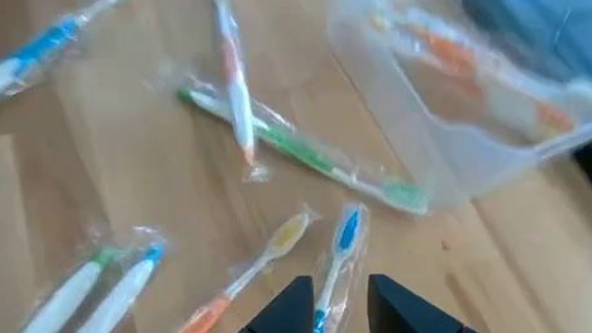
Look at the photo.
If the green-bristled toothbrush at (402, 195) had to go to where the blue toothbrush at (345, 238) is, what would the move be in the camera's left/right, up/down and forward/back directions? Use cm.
left 3.8, then down 2.6, then back 1.6

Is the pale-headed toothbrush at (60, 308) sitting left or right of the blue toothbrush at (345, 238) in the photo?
left

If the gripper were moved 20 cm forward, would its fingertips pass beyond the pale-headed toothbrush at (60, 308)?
Yes.

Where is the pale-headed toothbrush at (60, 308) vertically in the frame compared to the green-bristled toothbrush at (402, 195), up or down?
down

